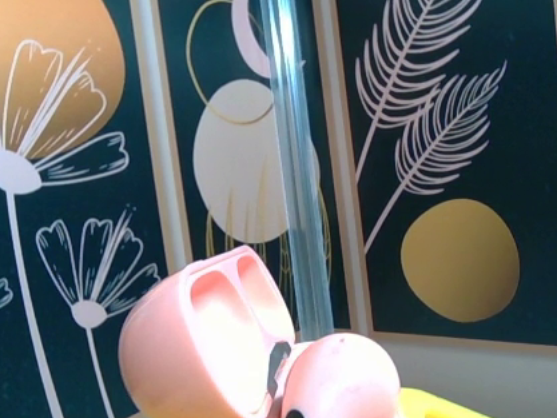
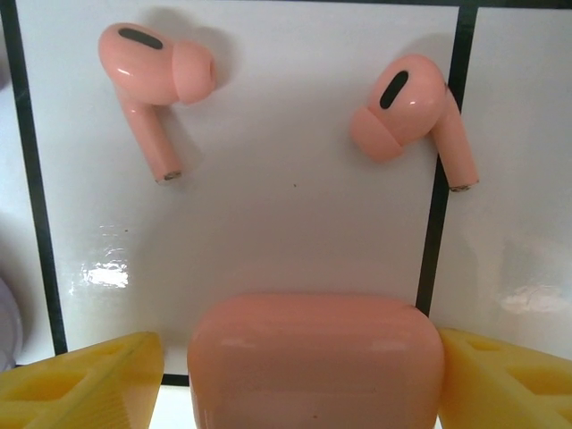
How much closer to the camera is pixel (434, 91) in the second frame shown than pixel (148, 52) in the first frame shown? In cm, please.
62.4 cm
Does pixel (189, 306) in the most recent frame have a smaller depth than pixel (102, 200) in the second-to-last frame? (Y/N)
Y
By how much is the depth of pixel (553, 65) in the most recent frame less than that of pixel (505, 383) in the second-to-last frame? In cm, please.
63.8 cm
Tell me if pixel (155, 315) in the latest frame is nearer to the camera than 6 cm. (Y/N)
N
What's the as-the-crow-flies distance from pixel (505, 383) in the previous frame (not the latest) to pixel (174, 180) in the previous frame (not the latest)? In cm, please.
around 53.7 cm
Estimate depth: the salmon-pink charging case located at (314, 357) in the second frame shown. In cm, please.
around 7.6 cm
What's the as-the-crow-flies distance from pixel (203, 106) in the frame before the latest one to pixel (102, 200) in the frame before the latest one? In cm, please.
around 21.2 cm
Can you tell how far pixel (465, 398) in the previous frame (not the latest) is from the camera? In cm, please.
around 75.4 cm
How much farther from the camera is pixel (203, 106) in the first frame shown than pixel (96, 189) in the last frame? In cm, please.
66.9 cm
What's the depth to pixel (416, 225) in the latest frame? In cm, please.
around 8.7 cm
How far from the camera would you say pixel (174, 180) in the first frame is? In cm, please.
around 70.8 cm
